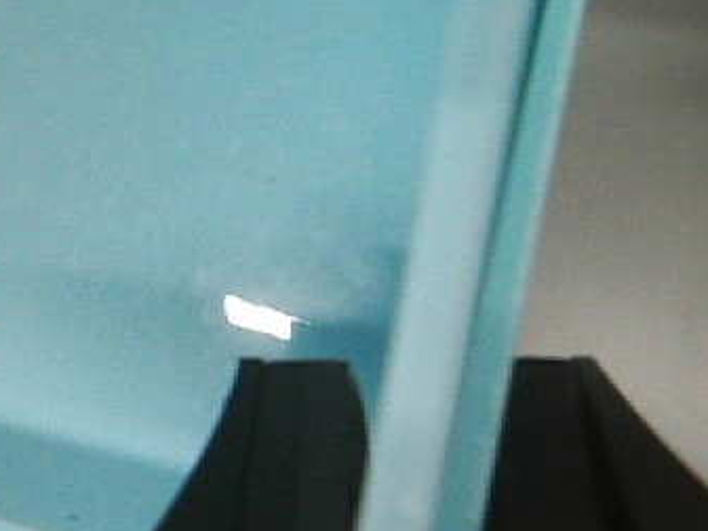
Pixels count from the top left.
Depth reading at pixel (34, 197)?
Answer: 0.196 meters.
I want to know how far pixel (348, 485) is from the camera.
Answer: 0.092 meters.
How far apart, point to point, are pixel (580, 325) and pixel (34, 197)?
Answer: 1.349 meters.
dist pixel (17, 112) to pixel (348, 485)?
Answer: 0.133 meters.
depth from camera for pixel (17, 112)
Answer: 0.199 meters.
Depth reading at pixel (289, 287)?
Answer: 0.193 meters.
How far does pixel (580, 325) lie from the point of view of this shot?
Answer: 1.487 meters.
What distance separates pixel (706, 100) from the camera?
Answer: 1.042 meters.
